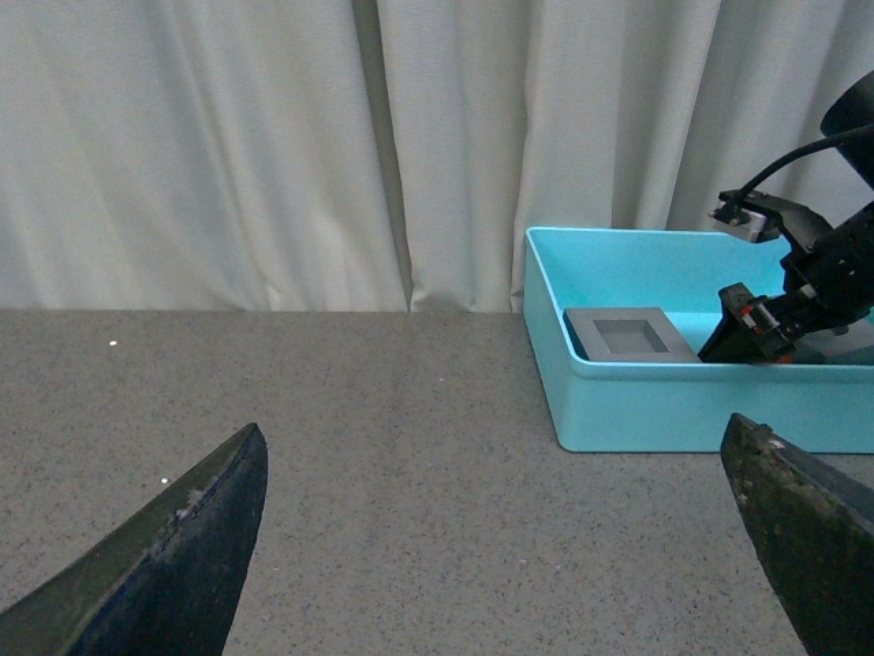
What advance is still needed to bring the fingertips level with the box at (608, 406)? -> The forward distance from the fingertips along the gripper's pointing direction to the box at (608, 406) is 257 mm.
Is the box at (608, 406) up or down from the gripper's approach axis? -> In the gripper frame, the vertical direction toward the box at (608, 406) is down.
